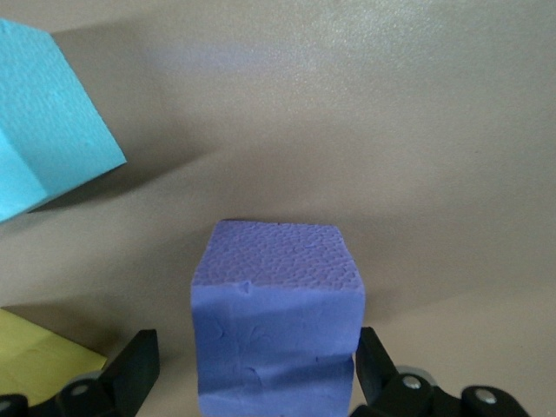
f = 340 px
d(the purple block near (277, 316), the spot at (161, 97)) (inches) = 4.1
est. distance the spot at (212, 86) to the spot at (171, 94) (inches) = 0.7
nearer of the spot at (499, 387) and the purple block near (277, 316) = purple block near (277, 316)
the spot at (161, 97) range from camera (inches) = 5.7
